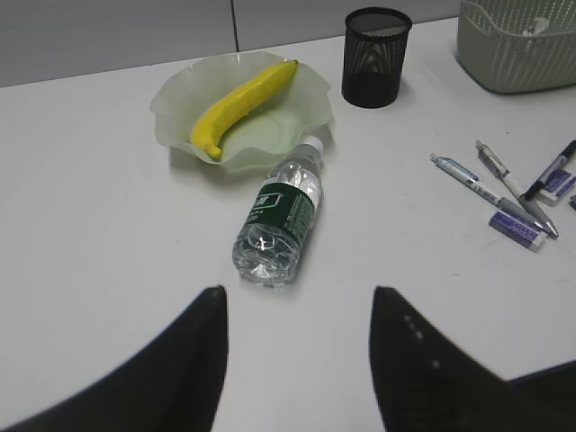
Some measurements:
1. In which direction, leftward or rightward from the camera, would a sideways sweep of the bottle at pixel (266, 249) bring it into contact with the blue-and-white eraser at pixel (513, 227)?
rightward
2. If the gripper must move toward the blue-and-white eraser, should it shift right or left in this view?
right
